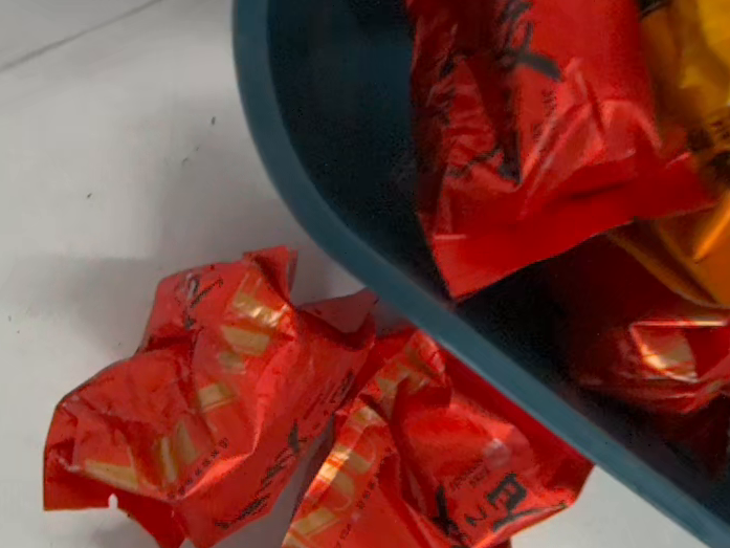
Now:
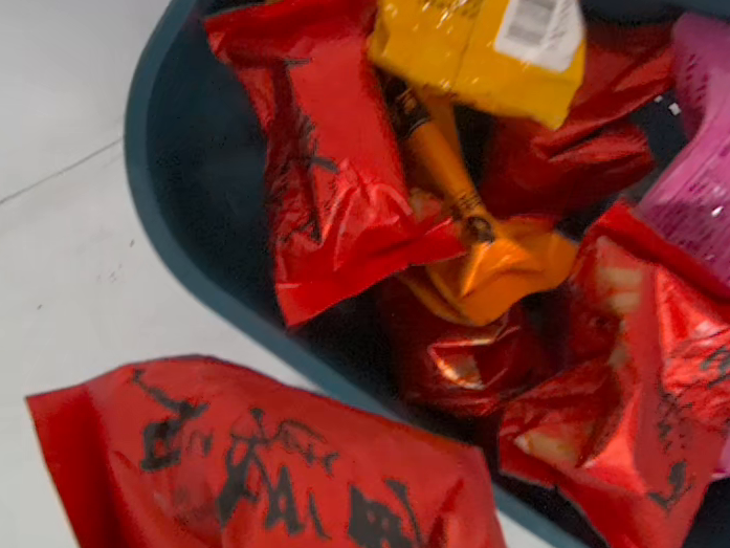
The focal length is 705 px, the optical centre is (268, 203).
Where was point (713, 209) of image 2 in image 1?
out of view
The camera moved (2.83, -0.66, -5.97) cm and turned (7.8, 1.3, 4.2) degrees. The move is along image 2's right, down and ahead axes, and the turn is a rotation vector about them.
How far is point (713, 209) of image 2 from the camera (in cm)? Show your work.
In image 1: out of view, so can't triangulate
Depth by eye ~ 19.9 cm
